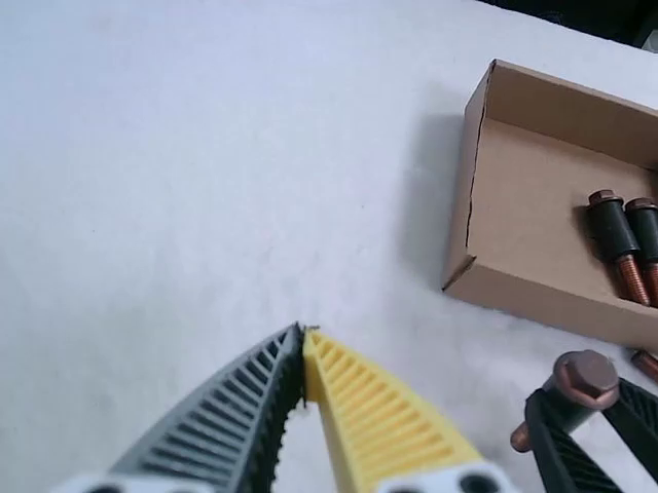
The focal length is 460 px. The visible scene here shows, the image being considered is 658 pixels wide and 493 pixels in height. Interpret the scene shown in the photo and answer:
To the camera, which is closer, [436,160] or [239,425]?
[239,425]

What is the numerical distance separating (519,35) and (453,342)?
27.7 cm

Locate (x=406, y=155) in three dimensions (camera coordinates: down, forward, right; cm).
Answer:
(-5.9, 30.1, 4.9)

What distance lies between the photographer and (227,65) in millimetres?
320

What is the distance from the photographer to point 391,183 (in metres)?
0.288

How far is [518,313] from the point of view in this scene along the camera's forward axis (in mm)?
248

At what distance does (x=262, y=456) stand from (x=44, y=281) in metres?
0.191

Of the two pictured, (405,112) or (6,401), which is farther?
(405,112)

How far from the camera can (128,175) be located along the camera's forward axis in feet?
0.869

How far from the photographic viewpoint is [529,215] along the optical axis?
28.5 cm

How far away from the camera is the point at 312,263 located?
0.829 ft

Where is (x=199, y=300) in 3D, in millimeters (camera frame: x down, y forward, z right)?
(27, 234, -66)

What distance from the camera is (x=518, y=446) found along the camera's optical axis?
0.209 metres

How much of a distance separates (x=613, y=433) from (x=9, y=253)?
311 millimetres

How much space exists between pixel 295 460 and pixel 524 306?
135mm

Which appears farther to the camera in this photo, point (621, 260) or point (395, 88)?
point (395, 88)

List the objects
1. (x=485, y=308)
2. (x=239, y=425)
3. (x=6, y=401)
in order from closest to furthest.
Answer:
(x=239, y=425) → (x=6, y=401) → (x=485, y=308)

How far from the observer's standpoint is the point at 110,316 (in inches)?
8.80

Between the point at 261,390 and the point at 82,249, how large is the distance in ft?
0.593

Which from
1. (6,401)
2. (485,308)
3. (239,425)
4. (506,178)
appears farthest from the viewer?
(506,178)

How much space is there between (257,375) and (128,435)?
12.5cm

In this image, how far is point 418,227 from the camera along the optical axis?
0.274 metres

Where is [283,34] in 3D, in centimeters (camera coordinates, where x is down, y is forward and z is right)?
(-15.7, 34.3, -3.5)
